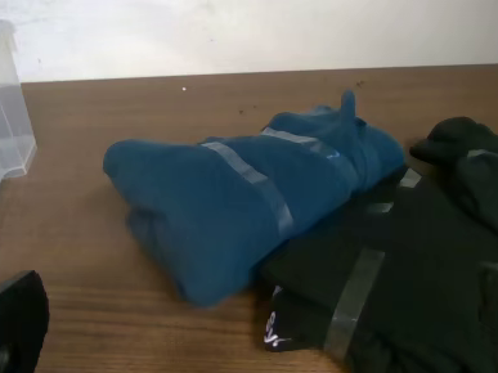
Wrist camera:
Q1. Does the TCP fall short of the blue garment at <227, 194> after 0.23 meters along its heading? (yes/no)
A1. no

Q2. Right or left: which way to slide the gripper toward the blue garment at <227, 194>? Reply in plain English.
A2. Left, judging by the image.

